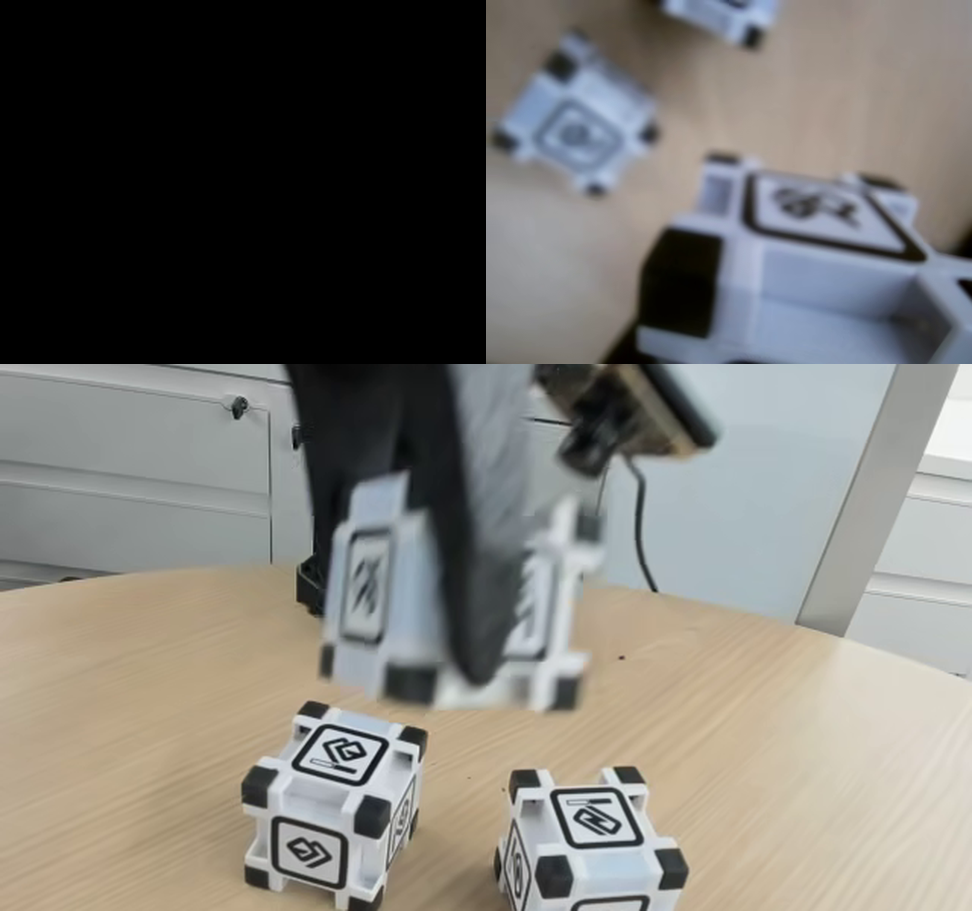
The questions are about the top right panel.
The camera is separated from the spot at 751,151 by 17.2 centimeters.
